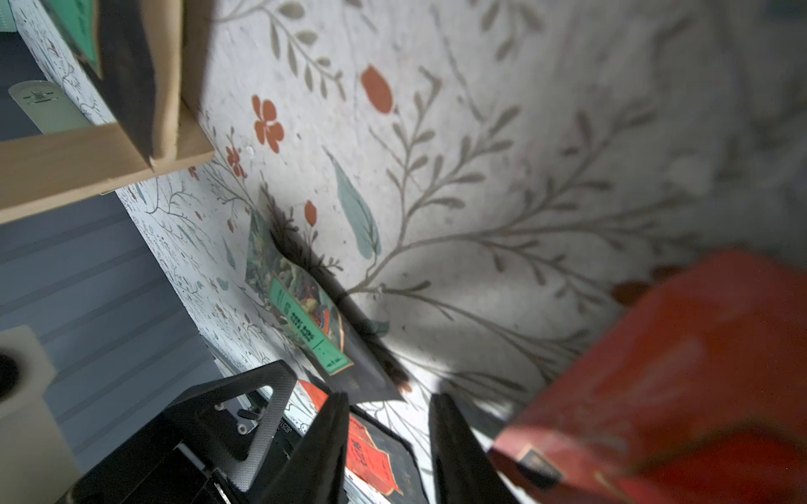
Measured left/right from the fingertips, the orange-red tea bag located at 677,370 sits 0.04 m to the right.
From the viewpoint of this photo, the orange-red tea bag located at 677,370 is 0.04 m away.
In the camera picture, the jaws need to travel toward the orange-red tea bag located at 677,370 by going up.
